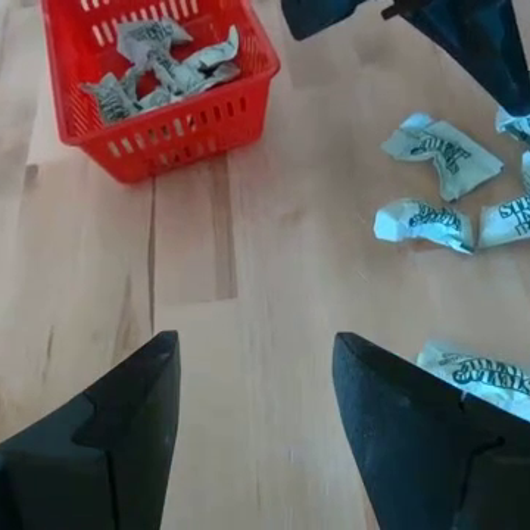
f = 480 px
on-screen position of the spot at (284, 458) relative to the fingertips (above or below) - Below.
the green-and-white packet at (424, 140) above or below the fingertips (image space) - Above.
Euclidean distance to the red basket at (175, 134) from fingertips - 0.168m.
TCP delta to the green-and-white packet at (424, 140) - Right 0.101m, up 0.034m and forward 0.165m.
